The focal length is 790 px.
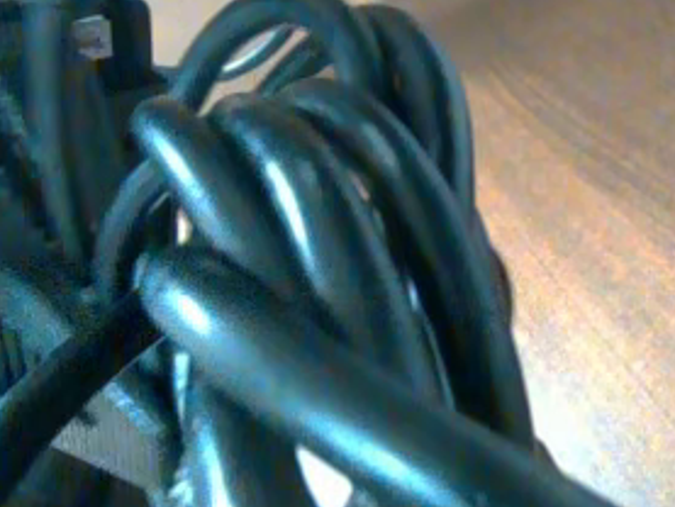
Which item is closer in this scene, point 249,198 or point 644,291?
point 249,198

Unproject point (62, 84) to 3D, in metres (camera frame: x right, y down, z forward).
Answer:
(-0.047, -0.030, 0.145)

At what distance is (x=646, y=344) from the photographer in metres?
0.382

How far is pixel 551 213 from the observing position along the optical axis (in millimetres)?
489

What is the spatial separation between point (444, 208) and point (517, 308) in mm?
389

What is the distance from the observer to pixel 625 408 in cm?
37.0

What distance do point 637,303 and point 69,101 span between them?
33.0 centimetres

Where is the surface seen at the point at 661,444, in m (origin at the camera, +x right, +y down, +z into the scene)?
(0.146, 0.087, 0.345)

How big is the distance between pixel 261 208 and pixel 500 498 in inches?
1.56

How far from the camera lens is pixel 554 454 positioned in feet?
1.264

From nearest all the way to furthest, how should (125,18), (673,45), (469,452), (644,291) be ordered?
(469,452), (125,18), (644,291), (673,45)

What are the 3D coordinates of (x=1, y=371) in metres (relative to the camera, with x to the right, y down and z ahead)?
(-0.061, 0.021, 0.162)

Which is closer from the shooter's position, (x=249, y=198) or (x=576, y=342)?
(x=249, y=198)

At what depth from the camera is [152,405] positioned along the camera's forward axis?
126 millimetres

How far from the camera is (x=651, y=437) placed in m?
0.351

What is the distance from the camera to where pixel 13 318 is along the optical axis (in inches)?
5.31

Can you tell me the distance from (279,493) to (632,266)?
0.381 meters

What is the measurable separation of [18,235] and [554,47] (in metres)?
0.542

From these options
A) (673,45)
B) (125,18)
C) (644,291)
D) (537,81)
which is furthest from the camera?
(537,81)

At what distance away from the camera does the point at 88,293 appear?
135 millimetres

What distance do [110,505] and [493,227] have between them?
0.276 meters

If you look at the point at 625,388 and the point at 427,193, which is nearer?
the point at 427,193

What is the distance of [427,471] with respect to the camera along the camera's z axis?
62mm
